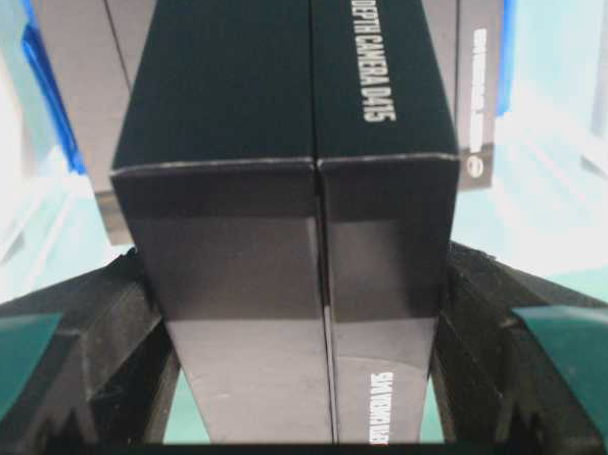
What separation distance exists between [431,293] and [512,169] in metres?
0.295

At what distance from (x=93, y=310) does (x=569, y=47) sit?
1.070 ft

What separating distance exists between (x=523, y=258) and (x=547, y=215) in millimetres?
34

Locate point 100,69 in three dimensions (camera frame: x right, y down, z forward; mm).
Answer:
(-92, -72, 294)

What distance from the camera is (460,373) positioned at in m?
0.134

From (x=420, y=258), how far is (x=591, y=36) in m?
0.277

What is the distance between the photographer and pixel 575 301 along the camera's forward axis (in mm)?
109

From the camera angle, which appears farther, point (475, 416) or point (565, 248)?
point (565, 248)

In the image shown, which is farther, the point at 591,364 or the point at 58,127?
the point at 58,127

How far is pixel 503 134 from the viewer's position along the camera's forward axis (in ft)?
1.362

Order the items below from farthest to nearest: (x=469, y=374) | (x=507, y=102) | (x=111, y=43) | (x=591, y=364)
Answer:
(x=507, y=102) > (x=111, y=43) > (x=469, y=374) > (x=591, y=364)

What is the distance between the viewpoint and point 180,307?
0.392 ft

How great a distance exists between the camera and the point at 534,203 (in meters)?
0.367

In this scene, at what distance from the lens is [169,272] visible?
4.43 inches

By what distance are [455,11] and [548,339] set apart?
23.2cm

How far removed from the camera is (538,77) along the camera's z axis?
38.7cm

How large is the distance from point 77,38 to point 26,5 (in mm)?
100

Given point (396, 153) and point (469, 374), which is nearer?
point (396, 153)

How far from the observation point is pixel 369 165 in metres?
0.096

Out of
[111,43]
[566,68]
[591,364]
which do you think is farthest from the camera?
[566,68]

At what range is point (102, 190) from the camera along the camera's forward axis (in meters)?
0.323

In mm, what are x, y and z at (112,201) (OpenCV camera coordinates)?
(-96, -13, 327)

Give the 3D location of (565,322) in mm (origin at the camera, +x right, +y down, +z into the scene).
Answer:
(39, 14, 97)
